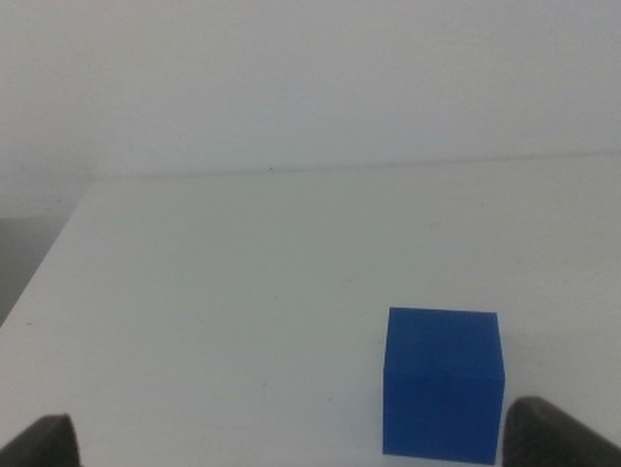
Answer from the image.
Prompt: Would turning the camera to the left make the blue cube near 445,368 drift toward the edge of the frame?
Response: yes

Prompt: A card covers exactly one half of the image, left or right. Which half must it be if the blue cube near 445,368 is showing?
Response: left

